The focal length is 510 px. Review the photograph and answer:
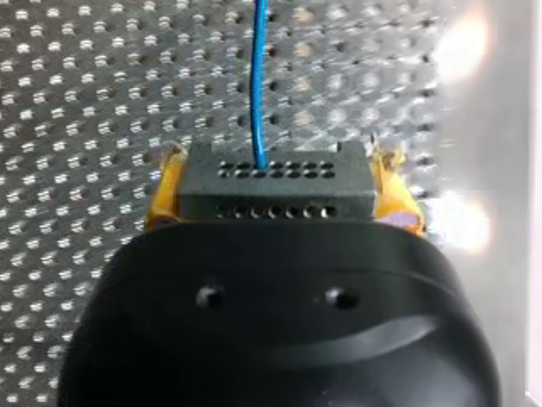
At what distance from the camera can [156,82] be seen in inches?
12.14

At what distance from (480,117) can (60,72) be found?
0.25 m

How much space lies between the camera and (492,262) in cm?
30.7

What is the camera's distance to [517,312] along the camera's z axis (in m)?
0.31

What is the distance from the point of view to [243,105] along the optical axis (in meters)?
0.31

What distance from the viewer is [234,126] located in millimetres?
308

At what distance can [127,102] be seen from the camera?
31.0 cm

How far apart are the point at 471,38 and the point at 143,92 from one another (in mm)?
198

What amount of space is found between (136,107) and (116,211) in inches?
2.56

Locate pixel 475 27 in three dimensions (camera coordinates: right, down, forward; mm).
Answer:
(118, -102, 300)

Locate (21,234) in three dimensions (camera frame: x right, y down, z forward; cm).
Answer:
(-15.7, 2.0, 31.7)

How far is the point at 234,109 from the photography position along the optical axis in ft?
1.01

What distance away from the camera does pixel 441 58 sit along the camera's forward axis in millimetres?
301

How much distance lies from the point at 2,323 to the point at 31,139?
118mm

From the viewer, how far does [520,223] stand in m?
0.30

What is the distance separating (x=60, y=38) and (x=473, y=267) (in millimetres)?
286

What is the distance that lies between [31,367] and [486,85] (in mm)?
329

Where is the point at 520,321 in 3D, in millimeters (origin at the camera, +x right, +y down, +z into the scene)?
(149, 70, 307)
